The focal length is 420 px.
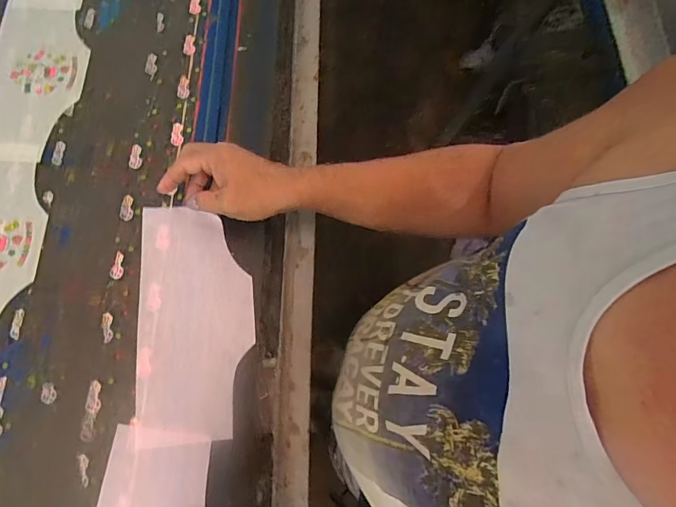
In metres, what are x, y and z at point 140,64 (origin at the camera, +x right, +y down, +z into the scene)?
(-0.288, -0.276, 0.589)

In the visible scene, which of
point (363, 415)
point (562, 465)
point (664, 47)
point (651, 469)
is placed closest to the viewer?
point (651, 469)

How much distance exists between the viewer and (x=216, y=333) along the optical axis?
0.484 meters

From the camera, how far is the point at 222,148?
45.3 cm

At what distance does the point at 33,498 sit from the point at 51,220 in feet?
1.030

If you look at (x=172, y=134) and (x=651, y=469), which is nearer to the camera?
(x=651, y=469)

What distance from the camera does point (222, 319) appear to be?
0.490 meters

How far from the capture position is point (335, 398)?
1.548 ft

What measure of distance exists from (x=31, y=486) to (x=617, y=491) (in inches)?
20.12

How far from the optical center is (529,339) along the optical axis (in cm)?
28.1

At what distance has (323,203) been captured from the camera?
47.1 centimetres

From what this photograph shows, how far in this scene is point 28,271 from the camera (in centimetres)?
47.2

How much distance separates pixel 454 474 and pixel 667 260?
18.2 centimetres

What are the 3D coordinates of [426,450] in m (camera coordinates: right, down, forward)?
(0.064, 0.146, 0.322)

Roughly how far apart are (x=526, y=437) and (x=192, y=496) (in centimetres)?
35.2

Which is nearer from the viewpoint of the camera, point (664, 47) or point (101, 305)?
point (101, 305)

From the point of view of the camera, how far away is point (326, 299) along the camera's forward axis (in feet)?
4.476

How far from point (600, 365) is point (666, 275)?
0.181 ft

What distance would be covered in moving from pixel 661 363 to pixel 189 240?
1.474ft

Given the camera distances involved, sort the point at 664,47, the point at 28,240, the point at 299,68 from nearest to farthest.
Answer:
the point at 28,240 < the point at 299,68 < the point at 664,47

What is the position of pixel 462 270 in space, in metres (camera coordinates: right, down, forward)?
(0.109, 0.015, 0.391)

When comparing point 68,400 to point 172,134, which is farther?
point 172,134

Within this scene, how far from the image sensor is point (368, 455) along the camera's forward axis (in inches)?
15.19
